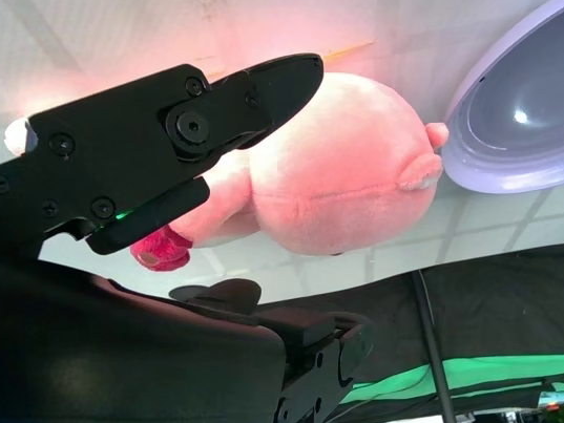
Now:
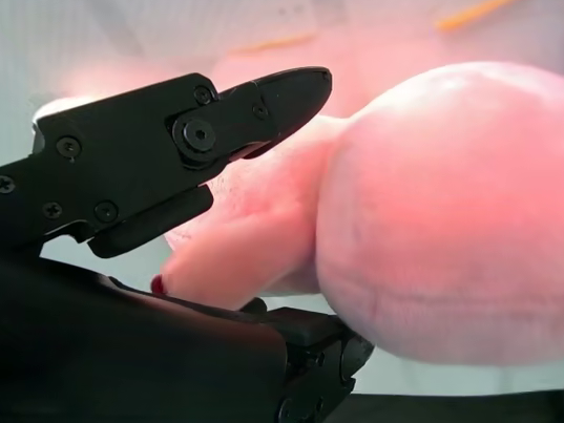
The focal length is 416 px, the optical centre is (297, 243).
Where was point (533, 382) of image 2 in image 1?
[388, 271]
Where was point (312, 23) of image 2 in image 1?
[227, 64]
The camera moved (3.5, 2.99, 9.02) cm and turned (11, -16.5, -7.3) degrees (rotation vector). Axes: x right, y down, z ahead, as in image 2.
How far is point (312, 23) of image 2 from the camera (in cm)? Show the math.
Same point in image 1: (227, 64)
Lens distortion: small
Without the rotation = (227, 64) rotated by (-11, 16.5, 7.3) degrees = (365, 153)
Parallax in y = 153 − 23 = 130 px
Pixels from centre = 153 − 243 = -90 px
Depth = (focal length × move down − pixels from centre × move ahead) ÷ parallax = (416 × 2.99 − (-90) × 9.02) ÷ 130 = (1243.84 − (-811.8)) ÷ 130 = 2055.64 ÷ 130 = 15.8 cm
